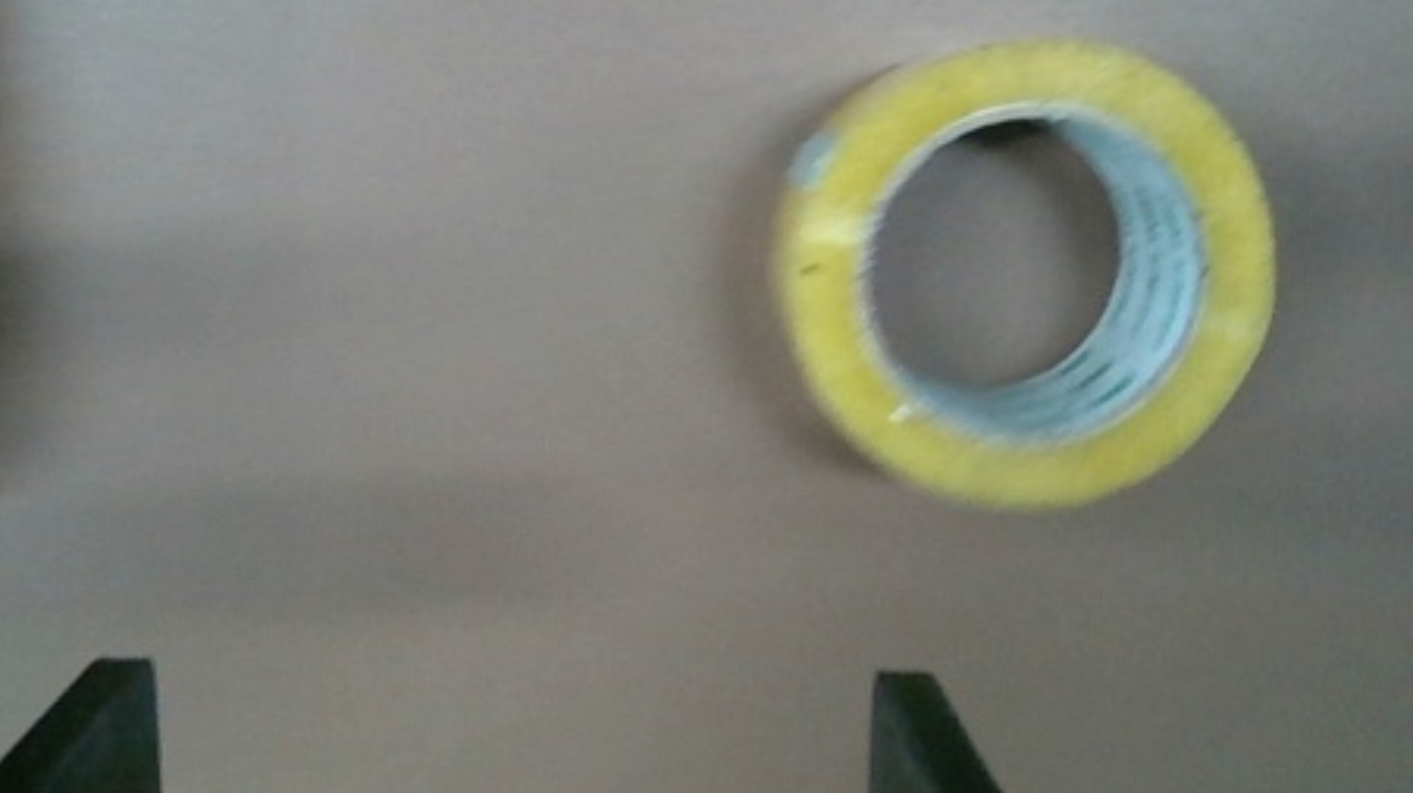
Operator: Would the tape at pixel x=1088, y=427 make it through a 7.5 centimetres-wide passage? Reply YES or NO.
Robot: NO
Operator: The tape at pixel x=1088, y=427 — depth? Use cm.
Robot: 28.5
